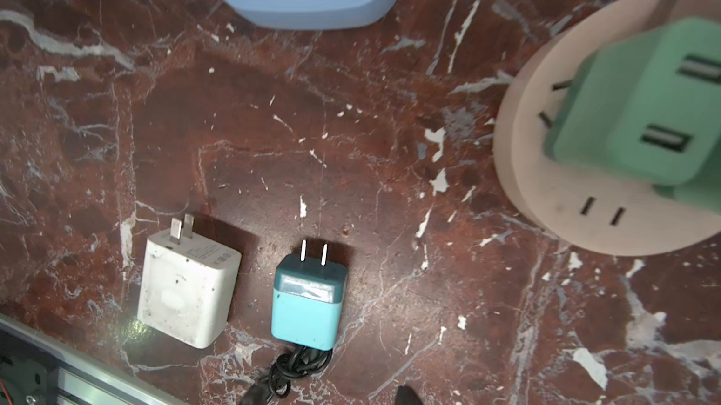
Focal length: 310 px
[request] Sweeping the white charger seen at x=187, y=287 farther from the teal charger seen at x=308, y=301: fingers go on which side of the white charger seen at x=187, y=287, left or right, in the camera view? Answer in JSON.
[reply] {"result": "right"}
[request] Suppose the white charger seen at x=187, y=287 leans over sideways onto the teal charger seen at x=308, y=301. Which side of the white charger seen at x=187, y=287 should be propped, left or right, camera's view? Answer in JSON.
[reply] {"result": "right"}
